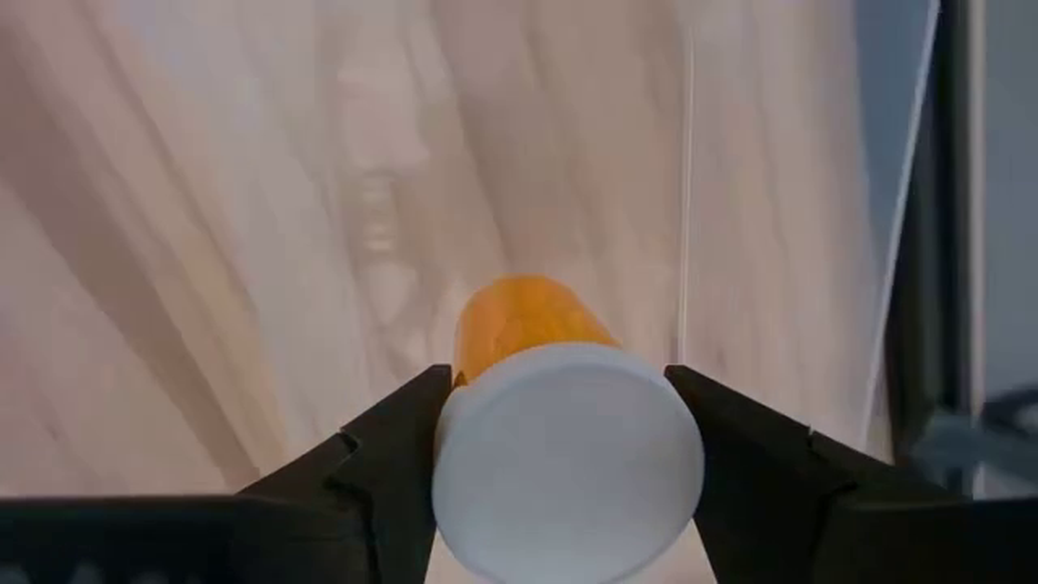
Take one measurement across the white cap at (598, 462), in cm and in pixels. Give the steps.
Physical size ≈ 4.2 cm
Endpoints: (437, 462), (703, 462)
Apparent size = 703 − 437 = 266 px
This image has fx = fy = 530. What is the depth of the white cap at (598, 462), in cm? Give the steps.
Depth = focal length × physical size ÷ apparent size = 530 × 4.2 ÷ 266 = 8.4 cm
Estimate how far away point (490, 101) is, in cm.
17.0
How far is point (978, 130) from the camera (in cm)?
17.6
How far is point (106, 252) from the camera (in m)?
0.173
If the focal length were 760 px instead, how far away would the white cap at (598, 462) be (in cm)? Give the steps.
Depth = focal length × physical size ÷ apparent size = 760 × 4.2 ÷ 266 = 12.0 cm
